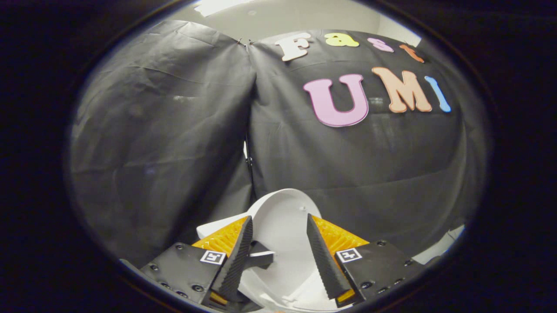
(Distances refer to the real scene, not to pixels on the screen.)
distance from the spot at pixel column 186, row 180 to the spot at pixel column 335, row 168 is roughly 60 cm
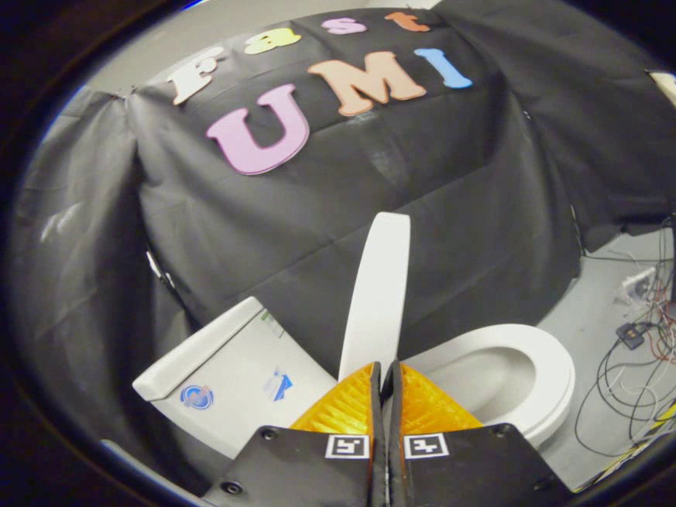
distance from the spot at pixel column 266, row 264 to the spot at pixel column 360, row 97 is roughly 67 cm
